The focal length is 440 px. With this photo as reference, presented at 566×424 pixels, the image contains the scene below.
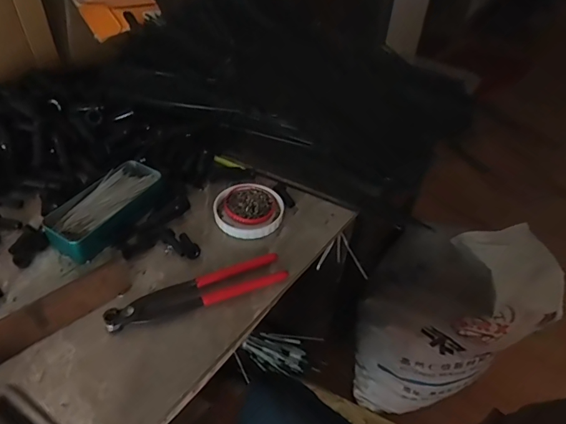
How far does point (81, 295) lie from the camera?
447 mm

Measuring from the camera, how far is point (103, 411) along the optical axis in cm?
37.7

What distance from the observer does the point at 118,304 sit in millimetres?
458

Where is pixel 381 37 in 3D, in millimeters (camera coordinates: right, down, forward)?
(422, -758, 1927)

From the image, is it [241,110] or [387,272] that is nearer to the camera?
[241,110]

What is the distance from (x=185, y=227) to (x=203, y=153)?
0.129m

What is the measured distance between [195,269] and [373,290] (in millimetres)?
631

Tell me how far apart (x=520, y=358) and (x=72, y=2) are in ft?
4.607

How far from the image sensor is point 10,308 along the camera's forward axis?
44.7 cm

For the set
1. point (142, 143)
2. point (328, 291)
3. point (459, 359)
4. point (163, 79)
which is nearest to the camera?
point (142, 143)

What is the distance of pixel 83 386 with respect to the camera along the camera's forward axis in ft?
1.285

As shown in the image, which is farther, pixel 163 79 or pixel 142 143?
pixel 163 79

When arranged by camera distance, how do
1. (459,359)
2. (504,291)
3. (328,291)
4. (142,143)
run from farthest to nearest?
(328,291), (459,359), (504,291), (142,143)

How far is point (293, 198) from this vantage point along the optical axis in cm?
59.4

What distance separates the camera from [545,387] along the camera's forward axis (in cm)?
129.1

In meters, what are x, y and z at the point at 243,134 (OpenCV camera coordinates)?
(-0.062, -0.120, 0.672)

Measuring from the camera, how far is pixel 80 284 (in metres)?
0.450

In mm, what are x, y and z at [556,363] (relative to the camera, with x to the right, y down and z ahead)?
(813, 454, 1372)

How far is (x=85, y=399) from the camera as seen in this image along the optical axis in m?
0.384

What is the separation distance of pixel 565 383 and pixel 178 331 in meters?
1.285

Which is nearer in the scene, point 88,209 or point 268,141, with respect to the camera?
point 88,209

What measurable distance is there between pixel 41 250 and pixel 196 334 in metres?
0.230

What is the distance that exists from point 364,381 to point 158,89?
913 mm
